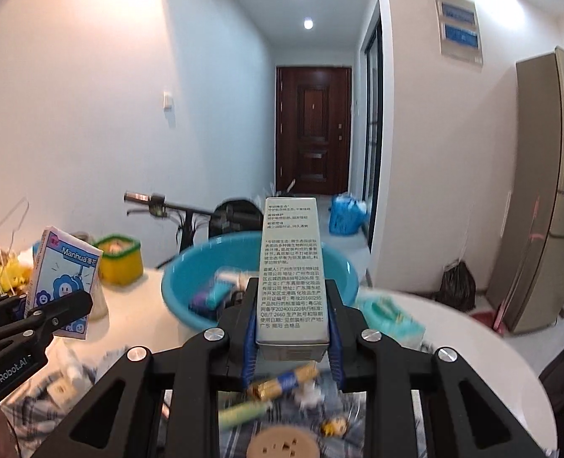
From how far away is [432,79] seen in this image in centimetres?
113.1

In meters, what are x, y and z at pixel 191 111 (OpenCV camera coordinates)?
(-0.601, -0.766, 1.504)

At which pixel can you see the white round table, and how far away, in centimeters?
(474, 342), 34.8 centimeters

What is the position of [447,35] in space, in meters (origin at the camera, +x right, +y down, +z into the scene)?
(1.001, -1.170, 0.982)

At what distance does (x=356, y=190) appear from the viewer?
3.505 m

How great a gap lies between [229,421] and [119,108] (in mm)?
1194

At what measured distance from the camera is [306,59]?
343.3 cm

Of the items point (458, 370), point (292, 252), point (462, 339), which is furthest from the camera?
point (462, 339)

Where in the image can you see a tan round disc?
[283,452]

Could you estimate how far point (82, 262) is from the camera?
0.141 m

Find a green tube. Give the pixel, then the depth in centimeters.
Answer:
(244, 412), 25.8 centimeters

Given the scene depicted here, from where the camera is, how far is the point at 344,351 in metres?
0.070

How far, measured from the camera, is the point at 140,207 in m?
1.123

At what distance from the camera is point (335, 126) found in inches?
149.22

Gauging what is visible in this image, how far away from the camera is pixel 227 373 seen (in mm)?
64

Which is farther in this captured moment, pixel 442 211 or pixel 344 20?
pixel 344 20

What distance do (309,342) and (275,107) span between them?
4192mm

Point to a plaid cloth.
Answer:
(244, 443)

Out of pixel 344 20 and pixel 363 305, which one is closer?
pixel 363 305

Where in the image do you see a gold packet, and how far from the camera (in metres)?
(285,380), 0.277 metres

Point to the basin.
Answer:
[176,288]

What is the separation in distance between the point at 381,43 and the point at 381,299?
92.66 inches

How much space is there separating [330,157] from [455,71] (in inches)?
115.59
